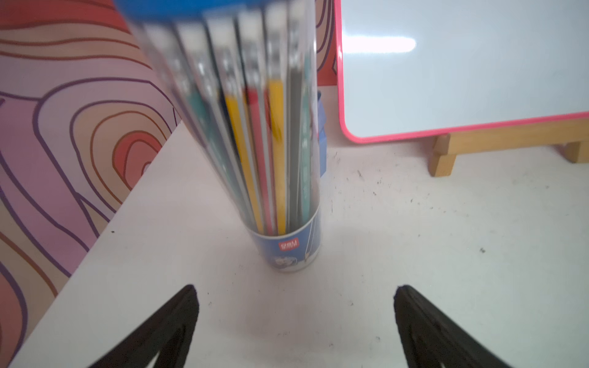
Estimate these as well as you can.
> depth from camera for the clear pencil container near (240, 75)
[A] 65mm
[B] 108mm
A
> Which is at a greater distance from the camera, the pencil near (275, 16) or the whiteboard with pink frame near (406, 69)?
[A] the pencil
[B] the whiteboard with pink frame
B
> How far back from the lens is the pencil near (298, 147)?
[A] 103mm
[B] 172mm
A
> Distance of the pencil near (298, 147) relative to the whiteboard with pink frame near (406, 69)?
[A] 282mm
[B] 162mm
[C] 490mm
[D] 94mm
B
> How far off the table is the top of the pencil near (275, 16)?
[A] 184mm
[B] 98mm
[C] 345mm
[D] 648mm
A
